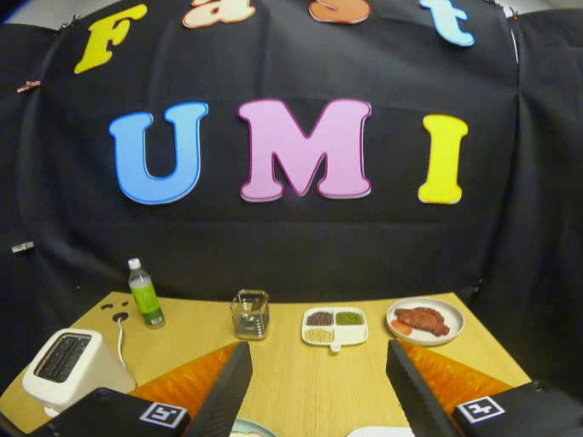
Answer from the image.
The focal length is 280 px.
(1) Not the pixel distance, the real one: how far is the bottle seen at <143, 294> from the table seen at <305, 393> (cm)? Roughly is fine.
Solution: Taking depth into account, the bottle seen at <143, 294> and the table seen at <305, 393> are 48 cm apart.
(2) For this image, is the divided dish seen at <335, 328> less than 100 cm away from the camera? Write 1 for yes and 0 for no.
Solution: 1
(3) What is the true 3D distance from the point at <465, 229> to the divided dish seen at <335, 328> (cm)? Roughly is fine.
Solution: Straight-line distance, the point at <465, 229> to the divided dish seen at <335, 328>: 58 cm.
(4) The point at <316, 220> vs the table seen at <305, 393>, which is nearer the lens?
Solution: In this photo, of the point at <316, 220> and the table seen at <305, 393>, the one closer to the camera is the table seen at <305, 393>.
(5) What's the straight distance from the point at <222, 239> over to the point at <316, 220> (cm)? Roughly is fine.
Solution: A string stretched from the point at <222, 239> to the point at <316, 220> would measure 29 cm.
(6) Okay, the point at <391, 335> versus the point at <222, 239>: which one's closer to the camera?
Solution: Between the point at <391, 335> and the point at <222, 239>, the one closer to the camera is the point at <391, 335>.
